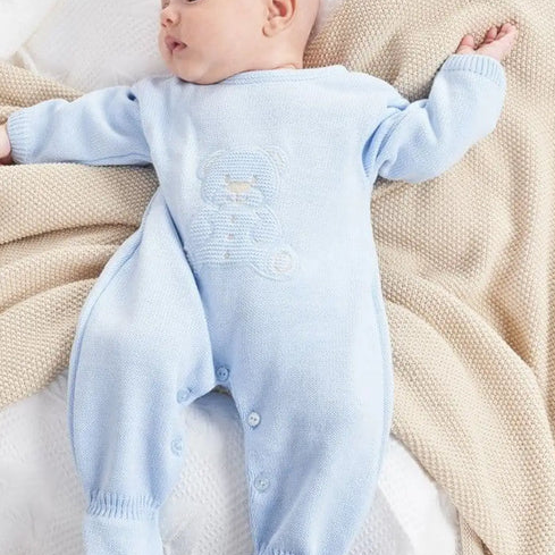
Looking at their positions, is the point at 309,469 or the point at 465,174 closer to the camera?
the point at 309,469

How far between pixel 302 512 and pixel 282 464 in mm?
57

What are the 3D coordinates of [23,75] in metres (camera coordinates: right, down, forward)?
(-0.34, -0.27, 1.40)

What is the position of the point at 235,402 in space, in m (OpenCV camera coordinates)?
(-0.05, 0.14, 1.16)

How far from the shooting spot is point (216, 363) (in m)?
1.18

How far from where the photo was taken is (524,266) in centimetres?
127

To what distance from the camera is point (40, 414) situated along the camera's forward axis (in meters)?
1.19

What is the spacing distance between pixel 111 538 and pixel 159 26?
2.24ft

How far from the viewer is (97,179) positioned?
1304 mm

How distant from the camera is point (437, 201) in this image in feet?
4.22

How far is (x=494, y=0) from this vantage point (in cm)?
133

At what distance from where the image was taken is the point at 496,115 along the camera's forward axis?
1252mm

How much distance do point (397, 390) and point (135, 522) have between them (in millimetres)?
319

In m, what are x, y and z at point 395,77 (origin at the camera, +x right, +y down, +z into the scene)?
(0.15, -0.25, 1.32)

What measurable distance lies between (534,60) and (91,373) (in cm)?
67

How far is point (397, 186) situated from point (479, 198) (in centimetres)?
10

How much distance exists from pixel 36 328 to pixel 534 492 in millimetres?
589

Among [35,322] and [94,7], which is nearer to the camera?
[35,322]

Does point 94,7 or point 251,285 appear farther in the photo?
point 94,7

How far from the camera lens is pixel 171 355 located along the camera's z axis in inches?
43.8

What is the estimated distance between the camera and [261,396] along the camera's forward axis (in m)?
1.13
